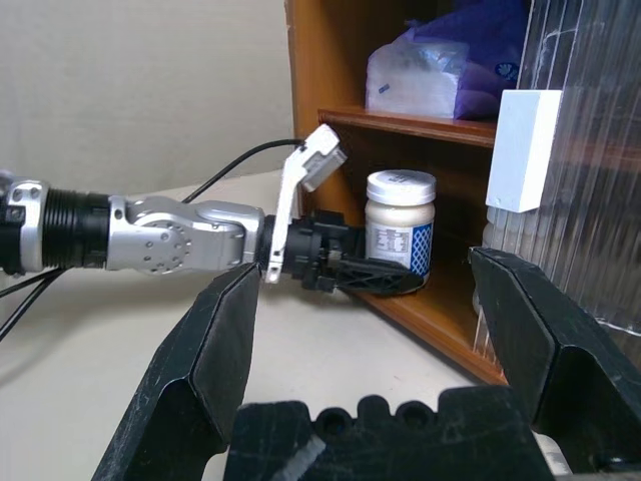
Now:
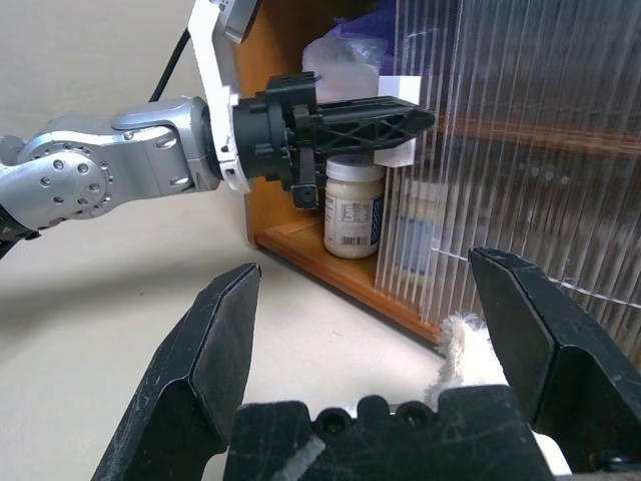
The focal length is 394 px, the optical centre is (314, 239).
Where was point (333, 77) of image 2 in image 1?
[402, 87]
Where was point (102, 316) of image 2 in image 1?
[147, 347]
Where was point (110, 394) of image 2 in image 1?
hidden
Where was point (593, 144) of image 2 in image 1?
out of view
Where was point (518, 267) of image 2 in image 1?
on the gripper
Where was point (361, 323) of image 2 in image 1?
[429, 370]
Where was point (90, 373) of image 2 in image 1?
hidden
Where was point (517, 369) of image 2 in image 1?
on the gripper
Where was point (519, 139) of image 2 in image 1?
out of view
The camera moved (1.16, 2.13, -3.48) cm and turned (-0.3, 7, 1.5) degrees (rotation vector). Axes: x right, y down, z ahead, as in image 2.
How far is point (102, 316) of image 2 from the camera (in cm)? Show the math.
Match in image 1: (147, 347)
Lens distortion: small
Corrected for the turn = (147, 347) rotated by (0.3, -7, -1.5) degrees = (90, 357)
Shift in y = 357 − 316 = 41 px
Pixels from centre = 357 − 239 = 118 px
Depth = (focal length × move down − pixels from centre × move ahead) ÷ shift = (394 × 2.13 − 118 × (-3.48)) ÷ 41 = (839.22 − (-410.64)) ÷ 41 = 1249.86 ÷ 41 = 30.5 cm
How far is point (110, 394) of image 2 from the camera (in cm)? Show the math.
Match in image 1: hidden, so can't triangulate
Depth by eye ≈ 23.2 cm
